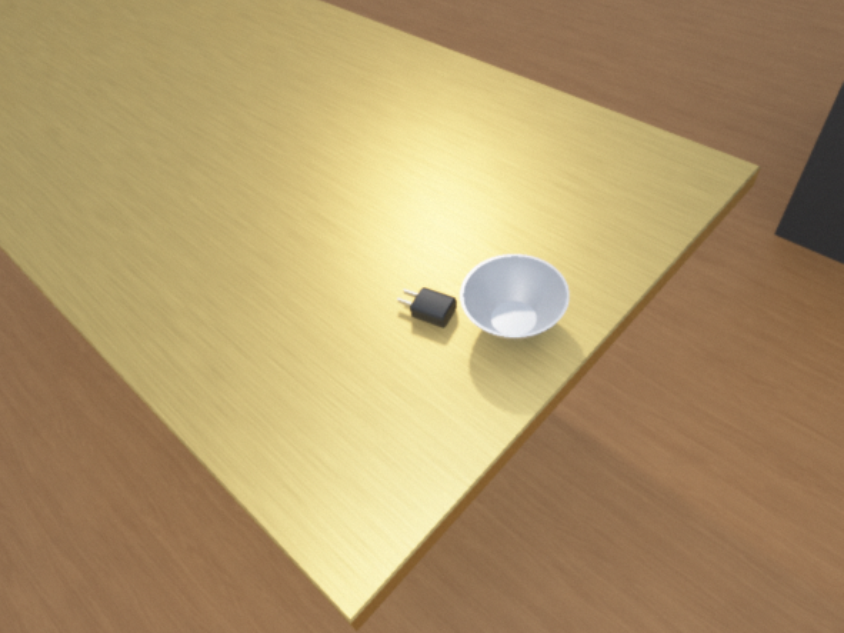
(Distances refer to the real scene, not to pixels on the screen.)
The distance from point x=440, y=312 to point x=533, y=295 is 3.6 in.
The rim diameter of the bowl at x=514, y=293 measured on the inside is 3.7 in.
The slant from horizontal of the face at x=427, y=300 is 1 degree.
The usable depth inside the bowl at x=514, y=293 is 1.5 in.
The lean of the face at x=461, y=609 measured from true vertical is 90 degrees.
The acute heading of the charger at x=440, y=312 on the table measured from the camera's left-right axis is 28 degrees.
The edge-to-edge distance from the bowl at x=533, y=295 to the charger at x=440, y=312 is 0.8 in.
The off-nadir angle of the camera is 38 degrees.
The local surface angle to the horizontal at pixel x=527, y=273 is 56 degrees.
